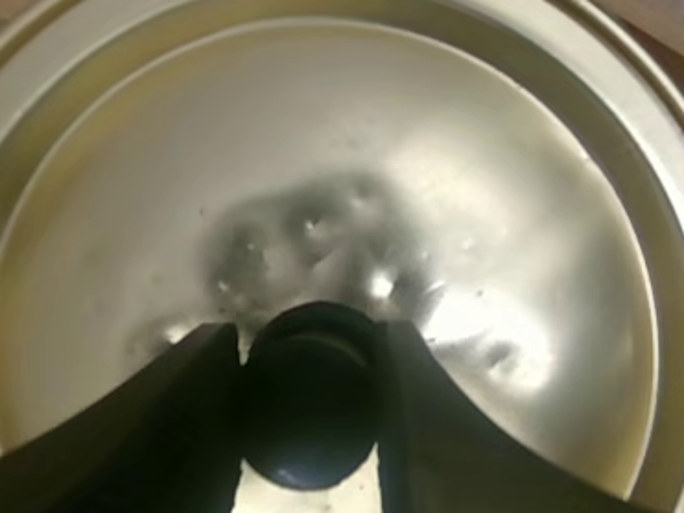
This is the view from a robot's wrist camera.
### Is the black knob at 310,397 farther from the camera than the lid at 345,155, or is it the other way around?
The lid

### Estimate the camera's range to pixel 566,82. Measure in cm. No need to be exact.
About 13 cm

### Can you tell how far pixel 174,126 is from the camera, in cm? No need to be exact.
About 14 cm

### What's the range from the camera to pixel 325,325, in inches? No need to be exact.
About 5 in

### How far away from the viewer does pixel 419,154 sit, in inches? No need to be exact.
About 5 in

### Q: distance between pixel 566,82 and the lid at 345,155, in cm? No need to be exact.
About 4 cm

